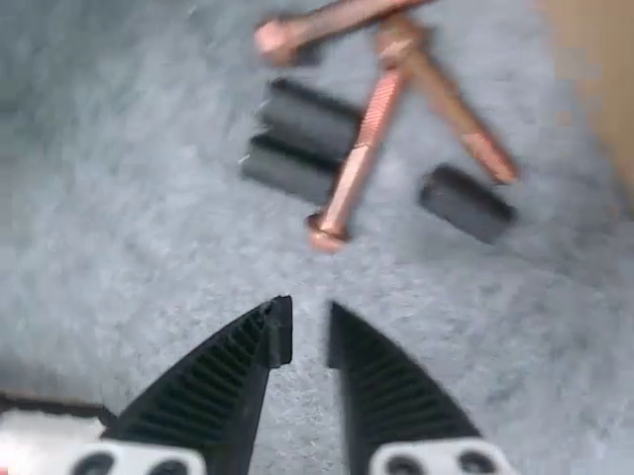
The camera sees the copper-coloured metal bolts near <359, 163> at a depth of 169 millimetres.
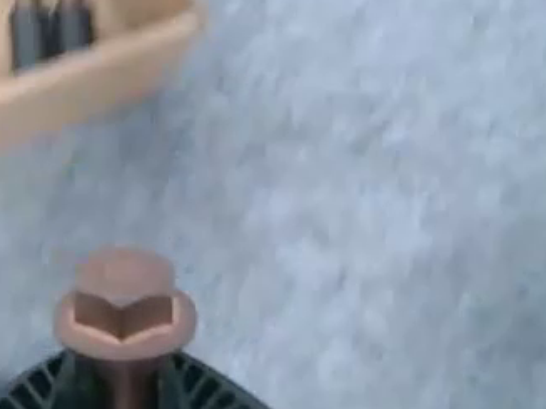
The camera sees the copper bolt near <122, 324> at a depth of 116 millimetres.
